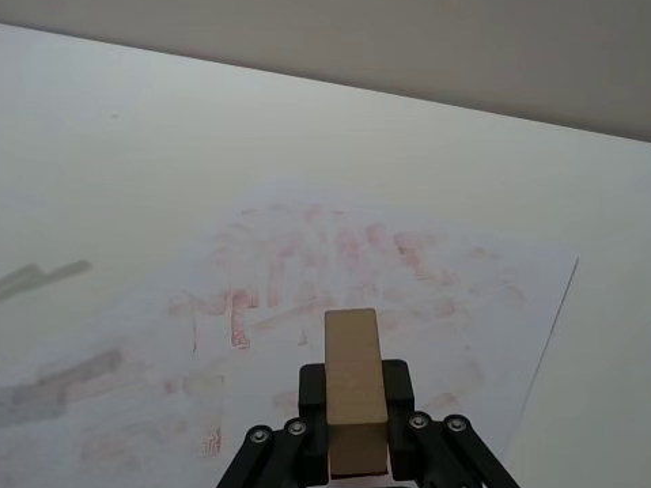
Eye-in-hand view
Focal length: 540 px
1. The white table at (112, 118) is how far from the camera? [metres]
0.469 metres
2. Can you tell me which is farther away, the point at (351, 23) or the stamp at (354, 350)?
the point at (351, 23)
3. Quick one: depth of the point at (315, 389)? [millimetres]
165 millimetres
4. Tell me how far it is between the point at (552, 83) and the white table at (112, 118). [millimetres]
365 millimetres
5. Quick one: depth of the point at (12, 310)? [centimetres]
29.0 centimetres
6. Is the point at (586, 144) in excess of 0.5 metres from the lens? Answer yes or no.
no
